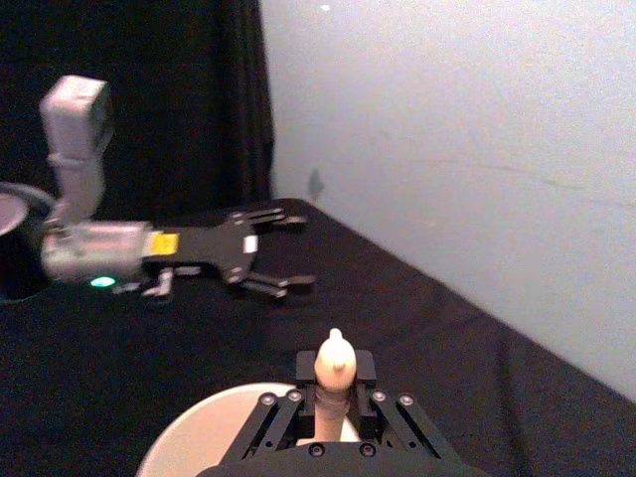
Is pixel 272,411 nearer to the point the photo was taken from than pixel 180,118? Answer in JSON.

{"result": true}

Can you tell me whether pixel 496,184 or pixel 398,83 is closer to the camera? Answer in JSON.

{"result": "pixel 496,184"}

Pixel 495,33 or pixel 379,117, which one's closer? Answer in JSON.

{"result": "pixel 495,33"}

depth of pixel 584,176
Give it in inches. Answer in JSON.

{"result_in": 14.1}

